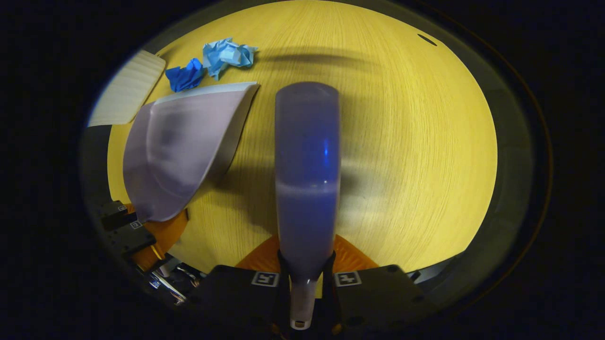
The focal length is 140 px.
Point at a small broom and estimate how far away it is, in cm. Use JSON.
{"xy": [307, 174], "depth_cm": 7.8}
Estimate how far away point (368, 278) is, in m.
0.061
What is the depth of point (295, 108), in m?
0.071
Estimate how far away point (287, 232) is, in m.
0.089
